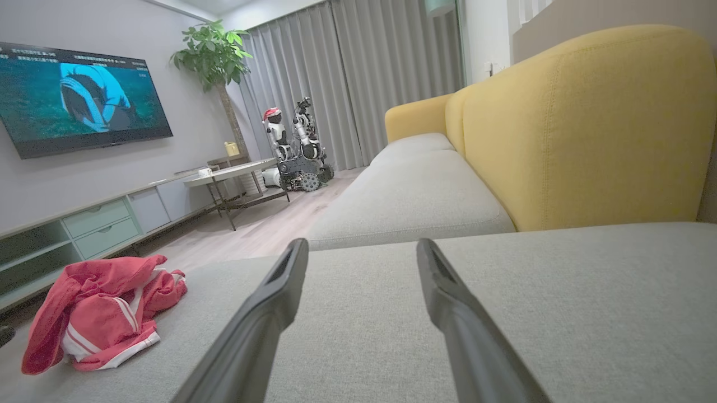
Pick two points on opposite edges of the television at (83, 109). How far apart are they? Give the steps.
Actual span ≈ 73.6 cm
Edges: (74, 51), (89, 148)
Apparent span = √((89 − 74)² + (148 − 51)²) = 98 px
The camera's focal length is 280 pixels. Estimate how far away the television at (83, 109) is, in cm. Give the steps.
Distance = focal length × actual span ÷ apparent span = 280 × 73.6 ÷ 98 = 210.3 cm
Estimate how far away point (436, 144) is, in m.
1.914
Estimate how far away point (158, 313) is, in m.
0.475
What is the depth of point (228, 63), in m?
3.046
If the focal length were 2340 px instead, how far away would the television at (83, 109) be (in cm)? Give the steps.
Distance = focal length × actual span ÷ apparent span = 2340 × 73.6 ÷ 98 = 1757.4 cm
